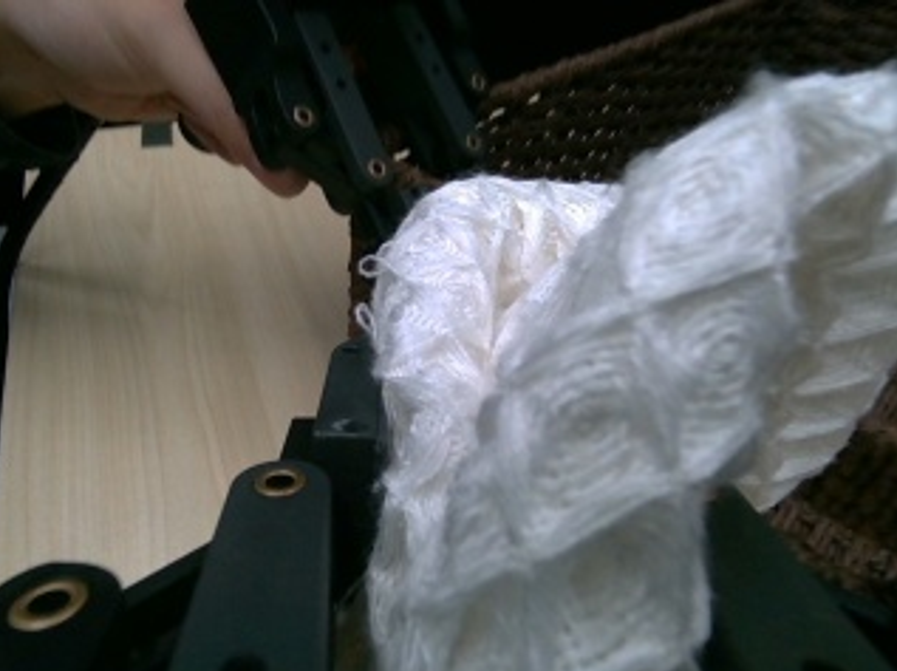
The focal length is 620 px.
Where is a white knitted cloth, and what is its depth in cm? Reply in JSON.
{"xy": [643, 332], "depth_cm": 5.8}
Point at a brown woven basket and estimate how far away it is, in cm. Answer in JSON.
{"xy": [884, 519], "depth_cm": 12.2}
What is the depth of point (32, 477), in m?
0.237
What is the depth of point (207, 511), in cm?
23.1
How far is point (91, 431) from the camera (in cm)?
25.4
